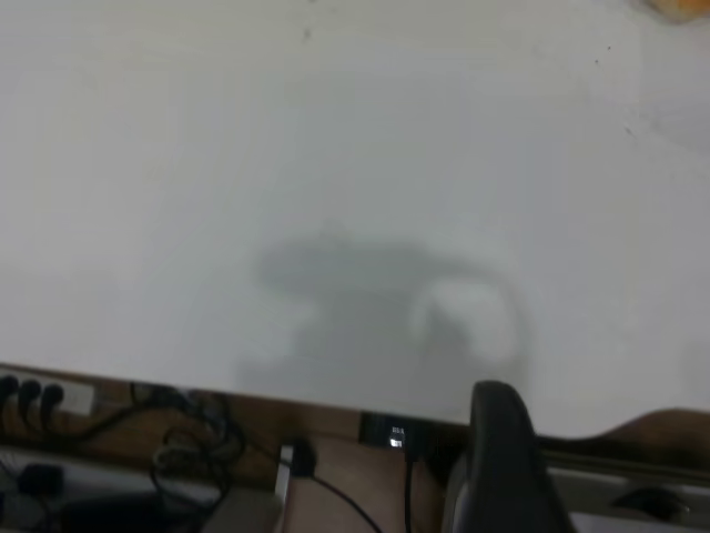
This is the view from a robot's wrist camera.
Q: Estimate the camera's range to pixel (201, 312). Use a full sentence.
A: In this image, the depth of pixel (201, 312) is roughly 39.3 cm.
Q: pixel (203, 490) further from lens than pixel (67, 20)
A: Yes
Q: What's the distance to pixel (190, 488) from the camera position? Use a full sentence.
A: The estimated depth of pixel (190, 488) from the camera is 109.5 cm.
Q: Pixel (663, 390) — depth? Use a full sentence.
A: Along the camera's viewing axis, pixel (663, 390) is 38.5 cm out.
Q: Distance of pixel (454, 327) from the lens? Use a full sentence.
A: From where the picture was taken, pixel (454, 327) is about 38.8 cm away.
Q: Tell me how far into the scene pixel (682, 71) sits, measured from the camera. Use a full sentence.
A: The depth of pixel (682, 71) is 38.7 cm.
